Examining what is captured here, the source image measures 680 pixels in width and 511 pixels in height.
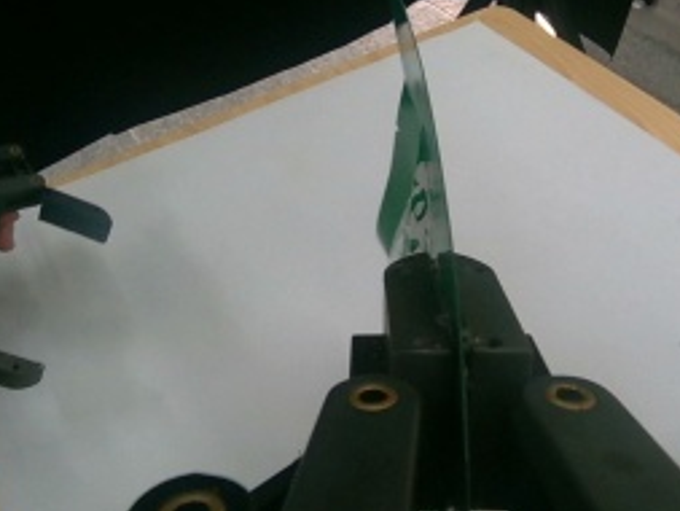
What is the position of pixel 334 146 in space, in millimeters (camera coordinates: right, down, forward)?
(-3, -87, 470)

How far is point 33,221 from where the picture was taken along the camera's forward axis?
45.0 centimetres

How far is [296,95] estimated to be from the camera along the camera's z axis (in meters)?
0.516

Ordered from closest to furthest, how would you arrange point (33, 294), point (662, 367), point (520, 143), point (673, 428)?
point (673, 428), point (662, 367), point (33, 294), point (520, 143)

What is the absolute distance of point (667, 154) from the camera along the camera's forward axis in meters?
0.427

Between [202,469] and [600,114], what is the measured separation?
396 mm

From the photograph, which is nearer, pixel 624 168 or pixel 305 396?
pixel 305 396

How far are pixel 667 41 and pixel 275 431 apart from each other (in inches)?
67.69

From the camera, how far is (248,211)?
43.5 centimetres

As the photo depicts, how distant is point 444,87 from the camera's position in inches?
19.85

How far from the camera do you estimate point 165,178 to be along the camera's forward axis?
46.6 cm

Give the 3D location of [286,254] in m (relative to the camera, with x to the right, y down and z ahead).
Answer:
(-0.036, -0.001, 0.406)

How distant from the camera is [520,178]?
16.84 inches

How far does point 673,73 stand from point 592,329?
4.781 ft

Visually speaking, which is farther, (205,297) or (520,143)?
(520,143)

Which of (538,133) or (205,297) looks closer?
(205,297)

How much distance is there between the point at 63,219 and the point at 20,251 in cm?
10.6

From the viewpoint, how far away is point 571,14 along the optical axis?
1375 millimetres

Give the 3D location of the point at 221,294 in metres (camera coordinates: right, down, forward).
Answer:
(-0.077, 0.026, 0.392)

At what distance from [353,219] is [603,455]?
364mm

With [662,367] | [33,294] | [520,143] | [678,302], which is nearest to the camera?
[662,367]

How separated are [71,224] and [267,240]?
4.86 inches

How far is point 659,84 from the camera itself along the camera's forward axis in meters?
1.473
